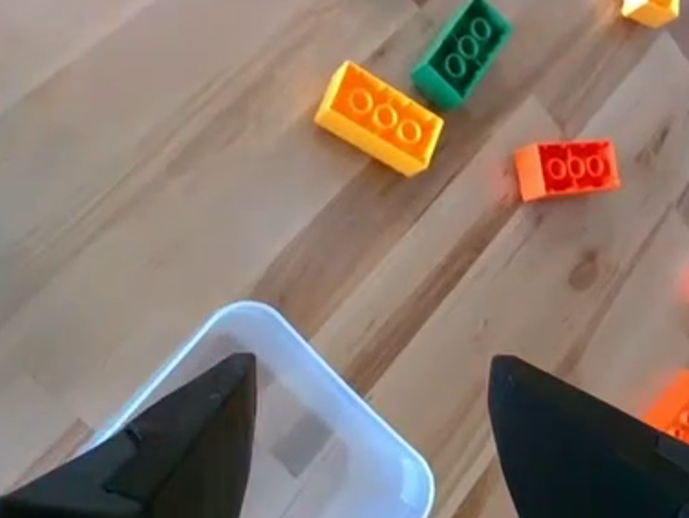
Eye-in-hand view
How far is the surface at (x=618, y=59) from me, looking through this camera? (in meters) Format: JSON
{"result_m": 0.439}

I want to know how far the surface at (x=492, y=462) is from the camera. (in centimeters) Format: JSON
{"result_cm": 35.4}

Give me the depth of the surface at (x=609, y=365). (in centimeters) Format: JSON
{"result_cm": 40.0}

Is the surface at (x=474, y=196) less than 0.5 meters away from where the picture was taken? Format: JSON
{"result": true}

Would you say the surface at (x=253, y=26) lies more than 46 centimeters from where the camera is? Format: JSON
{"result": false}

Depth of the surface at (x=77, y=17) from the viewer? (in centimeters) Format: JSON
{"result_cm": 28.9}

